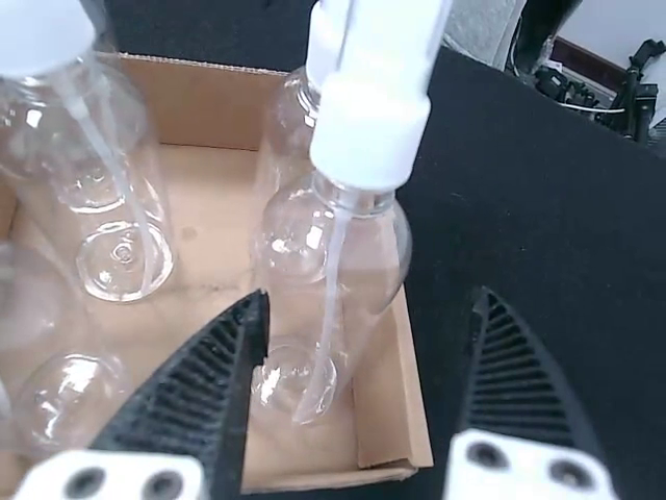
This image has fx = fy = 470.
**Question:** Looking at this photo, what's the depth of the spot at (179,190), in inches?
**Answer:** 8.8 inches

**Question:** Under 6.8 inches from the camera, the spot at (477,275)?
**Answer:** No

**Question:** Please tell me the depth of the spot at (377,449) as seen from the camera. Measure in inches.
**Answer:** 6.5 inches

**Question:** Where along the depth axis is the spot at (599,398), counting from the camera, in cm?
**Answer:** 21.1 centimeters

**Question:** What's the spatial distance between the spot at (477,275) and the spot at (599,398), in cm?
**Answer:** 7.5 centimeters

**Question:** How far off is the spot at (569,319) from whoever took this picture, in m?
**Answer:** 0.228 meters

